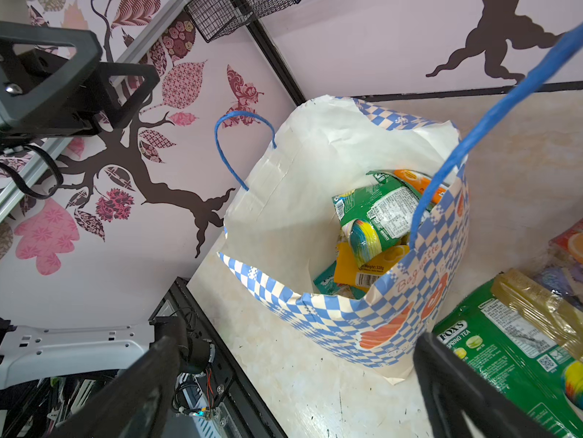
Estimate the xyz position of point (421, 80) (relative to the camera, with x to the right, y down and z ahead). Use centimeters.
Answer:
(32.8, -32.5, 59.7)

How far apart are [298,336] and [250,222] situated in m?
0.25

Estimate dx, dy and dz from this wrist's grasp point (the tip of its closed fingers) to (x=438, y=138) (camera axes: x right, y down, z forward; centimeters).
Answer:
(13.3, -11.7, 12.4)

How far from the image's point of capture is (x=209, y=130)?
29.42 inches

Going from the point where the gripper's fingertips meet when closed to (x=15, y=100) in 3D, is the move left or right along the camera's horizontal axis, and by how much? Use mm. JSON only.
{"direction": "left", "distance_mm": 200}

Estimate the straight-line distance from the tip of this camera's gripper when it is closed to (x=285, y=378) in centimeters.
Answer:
42.1

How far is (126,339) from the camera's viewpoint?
0.43 metres

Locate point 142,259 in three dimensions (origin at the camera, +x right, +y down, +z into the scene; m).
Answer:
(-0.431, 0.108, 0.724)

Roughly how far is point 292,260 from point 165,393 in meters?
0.35

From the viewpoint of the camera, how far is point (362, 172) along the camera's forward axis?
17.15 inches

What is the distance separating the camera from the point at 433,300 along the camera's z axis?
24.0 cm

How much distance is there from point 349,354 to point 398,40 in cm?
62.8

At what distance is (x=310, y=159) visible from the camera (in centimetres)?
41.2

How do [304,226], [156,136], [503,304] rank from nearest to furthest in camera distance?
[503,304]
[304,226]
[156,136]

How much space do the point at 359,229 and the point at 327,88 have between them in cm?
59.4

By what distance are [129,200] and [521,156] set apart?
865mm

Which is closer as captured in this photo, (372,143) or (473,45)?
(372,143)

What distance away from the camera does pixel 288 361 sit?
0.47 m

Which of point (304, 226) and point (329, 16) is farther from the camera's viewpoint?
point (329, 16)

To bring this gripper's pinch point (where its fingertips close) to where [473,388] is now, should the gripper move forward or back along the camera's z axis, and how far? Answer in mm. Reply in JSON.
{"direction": "back", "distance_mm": 28}

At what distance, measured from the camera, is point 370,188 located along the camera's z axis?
0.41m

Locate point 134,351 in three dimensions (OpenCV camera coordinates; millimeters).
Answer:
(-270, 211, 434)

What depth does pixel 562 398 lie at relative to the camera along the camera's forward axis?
0.25m

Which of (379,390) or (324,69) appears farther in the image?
(324,69)

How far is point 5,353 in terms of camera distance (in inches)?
13.61

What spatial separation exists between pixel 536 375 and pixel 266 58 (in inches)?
35.96

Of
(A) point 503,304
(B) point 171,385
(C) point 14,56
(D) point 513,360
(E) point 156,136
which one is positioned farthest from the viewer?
(E) point 156,136
